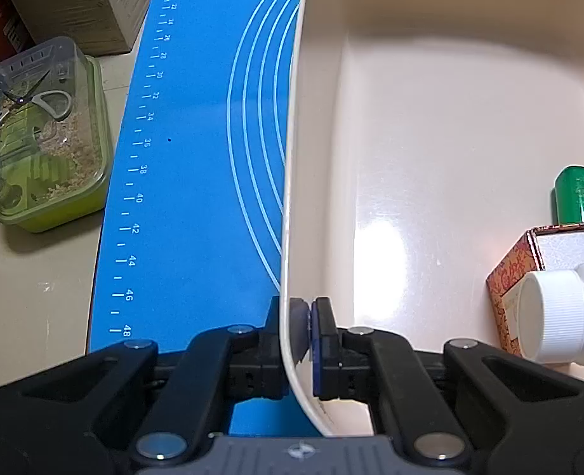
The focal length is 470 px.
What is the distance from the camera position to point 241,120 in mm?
287

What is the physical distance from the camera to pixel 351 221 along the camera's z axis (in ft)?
0.81

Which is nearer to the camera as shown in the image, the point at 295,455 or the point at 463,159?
the point at 295,455

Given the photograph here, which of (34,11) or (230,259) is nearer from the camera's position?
(230,259)

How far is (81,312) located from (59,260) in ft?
0.37

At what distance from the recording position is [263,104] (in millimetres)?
291

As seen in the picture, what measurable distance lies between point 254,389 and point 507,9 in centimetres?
30.7

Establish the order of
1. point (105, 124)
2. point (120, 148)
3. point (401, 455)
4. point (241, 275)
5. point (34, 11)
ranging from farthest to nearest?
point (34, 11), point (105, 124), point (120, 148), point (241, 275), point (401, 455)

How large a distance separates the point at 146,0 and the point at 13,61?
38.0 cm

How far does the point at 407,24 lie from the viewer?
0.978ft

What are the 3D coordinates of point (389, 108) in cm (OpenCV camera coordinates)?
(6.0, -7.9, 27.9)

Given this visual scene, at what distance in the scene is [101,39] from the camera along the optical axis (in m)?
0.93

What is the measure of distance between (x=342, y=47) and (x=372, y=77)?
28 millimetres

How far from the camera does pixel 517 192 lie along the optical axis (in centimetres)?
24.9

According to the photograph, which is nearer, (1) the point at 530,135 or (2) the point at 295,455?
(2) the point at 295,455

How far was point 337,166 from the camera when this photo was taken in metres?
0.26

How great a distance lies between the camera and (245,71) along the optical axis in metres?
0.30

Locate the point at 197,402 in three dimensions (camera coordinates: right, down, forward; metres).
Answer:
(-0.015, 0.027, 0.073)

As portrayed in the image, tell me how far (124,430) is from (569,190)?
0.788 ft

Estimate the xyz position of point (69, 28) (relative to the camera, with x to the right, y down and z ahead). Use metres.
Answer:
(-0.502, -0.453, 0.897)

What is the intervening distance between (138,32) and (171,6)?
73.3cm

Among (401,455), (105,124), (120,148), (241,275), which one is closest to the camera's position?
(401,455)

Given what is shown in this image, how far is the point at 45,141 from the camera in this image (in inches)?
27.18
